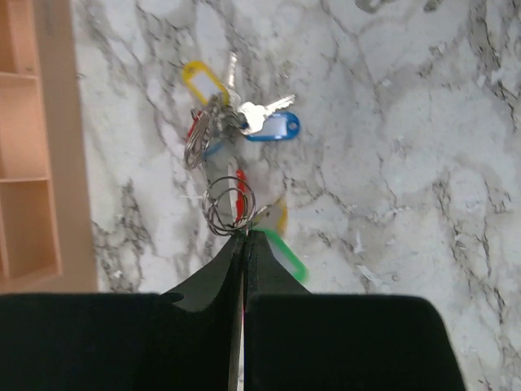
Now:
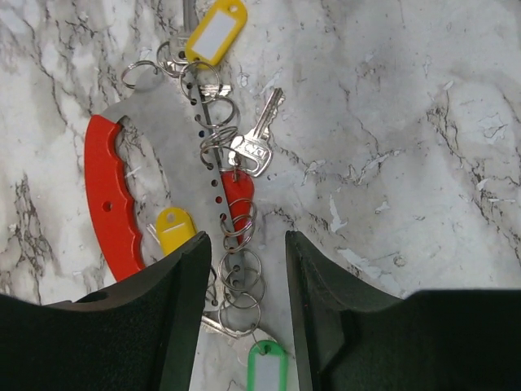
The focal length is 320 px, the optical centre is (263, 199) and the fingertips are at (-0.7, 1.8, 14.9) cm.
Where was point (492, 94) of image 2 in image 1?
[477, 179]
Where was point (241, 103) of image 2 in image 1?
[304, 155]
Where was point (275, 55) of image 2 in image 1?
[334, 123]
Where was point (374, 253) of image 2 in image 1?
[380, 270]
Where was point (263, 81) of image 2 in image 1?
[322, 140]
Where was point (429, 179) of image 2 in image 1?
[425, 229]
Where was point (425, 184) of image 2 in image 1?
[422, 231]
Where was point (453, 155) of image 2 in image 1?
[444, 216]
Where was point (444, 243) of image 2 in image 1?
[426, 270]
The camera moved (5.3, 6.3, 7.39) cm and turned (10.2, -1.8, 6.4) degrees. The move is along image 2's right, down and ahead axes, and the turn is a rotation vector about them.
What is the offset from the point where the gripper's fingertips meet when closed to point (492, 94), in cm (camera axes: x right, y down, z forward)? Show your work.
Match in image 1: (477, 179)
Lens distortion: small
Without the rotation = (477, 179) rotated by (-10.2, 1.8, -6.4) degrees = (491, 211)
Shift in y = 211 - 94 = 117 px
Pixels from centre = 211 - 199 = 12 px
Depth = (focal length * move down - pixels from centre * move ahead) / shift = (320 * 6.3 - 12 * 7.39) / 117 = (2016 - 88.68) / 117 = 1927.32 / 117 = 16.5 cm
Right of the camera ~ 12.0 cm
Down from the camera ~ -5.5 cm
From the fingertips = (right, down, depth) - fingertips = (12.0, -5.5, 16.5) - (-0.7, 1.8, 14.9) = (12.7, -7.3, 1.6) cm
Between the fingers? no
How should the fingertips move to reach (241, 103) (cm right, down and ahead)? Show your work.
Match in image 1: (304, 155)
Lens distortion: small
Without the rotation = (304, 155) rotated by (-10.2, 1.8, -6.4) degrees = (312, 207)
Shift in y = 207 - 103 = 104 px
Pixels from centre = 207 - 199 = 8 px
Depth = (focal length * move down - pixels from centre * move ahead) / shift = (320 * 6.3 - 8 * 7.39) / 104 = (2016 - 59.12) / 104 = 1956.88 / 104 = 18.8 cm
Right of the camera = (x - centre x) * depth / focal length = (241 - 263) * 18.8 / 320 = -1.3 cm
Down from the camera = (y - centre y) * depth / focal length = (103 - 199) * 18.8 / 320 = -5.6 cm
From the fingertips = (right, down, depth) - fingertips = (-1.3, -5.6, 18.8) - (-0.7, 1.8, 14.9) = (-0.6, -7.4, 3.9) cm
Between the fingers? no
